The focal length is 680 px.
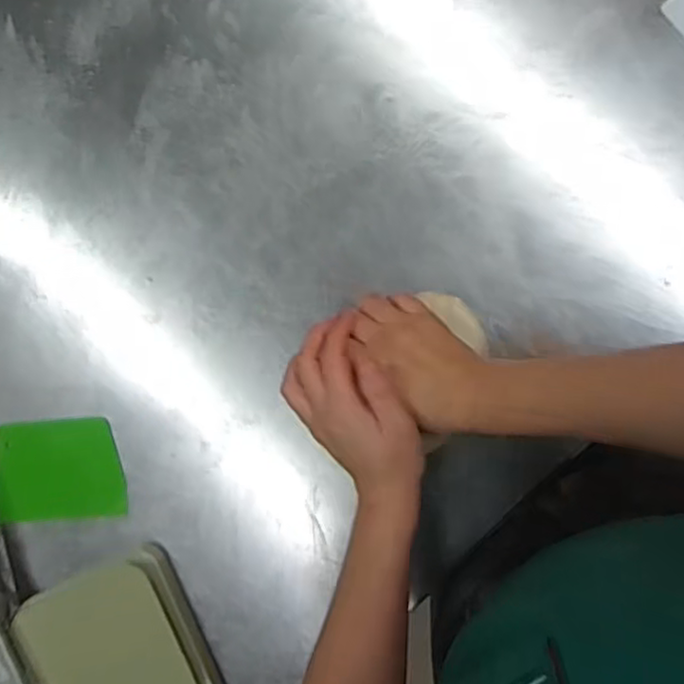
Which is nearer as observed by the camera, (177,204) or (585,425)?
(585,425)

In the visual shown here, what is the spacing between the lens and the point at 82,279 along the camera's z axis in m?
0.620

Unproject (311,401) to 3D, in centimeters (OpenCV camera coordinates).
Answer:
(-2.3, 4.4, 51.2)

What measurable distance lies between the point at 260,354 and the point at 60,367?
0.191 meters

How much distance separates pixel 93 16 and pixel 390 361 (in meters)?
0.425

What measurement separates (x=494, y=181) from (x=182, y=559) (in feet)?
1.426

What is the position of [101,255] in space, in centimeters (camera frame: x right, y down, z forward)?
(-22.0, -8.0, 61.5)

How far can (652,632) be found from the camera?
262 millimetres

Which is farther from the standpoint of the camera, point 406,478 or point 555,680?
point 406,478

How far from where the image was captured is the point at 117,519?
2.111 feet

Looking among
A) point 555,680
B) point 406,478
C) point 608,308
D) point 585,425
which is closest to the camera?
point 555,680

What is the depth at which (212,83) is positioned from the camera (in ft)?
1.961

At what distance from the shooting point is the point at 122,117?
612 mm

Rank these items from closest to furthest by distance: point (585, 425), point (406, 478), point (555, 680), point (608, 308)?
point (555, 680)
point (585, 425)
point (406, 478)
point (608, 308)

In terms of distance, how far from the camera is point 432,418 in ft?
1.607

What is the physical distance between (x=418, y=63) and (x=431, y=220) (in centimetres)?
13.8

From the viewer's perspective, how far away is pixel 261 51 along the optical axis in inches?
23.20

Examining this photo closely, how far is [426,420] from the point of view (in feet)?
1.613

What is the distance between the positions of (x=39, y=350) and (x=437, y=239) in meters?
0.381

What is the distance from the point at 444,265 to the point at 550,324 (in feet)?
0.332

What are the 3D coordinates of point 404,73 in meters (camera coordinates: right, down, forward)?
(0.054, -0.235, 0.586)

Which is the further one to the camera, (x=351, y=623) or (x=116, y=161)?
(x=116, y=161)

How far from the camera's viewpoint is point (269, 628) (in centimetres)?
62.1
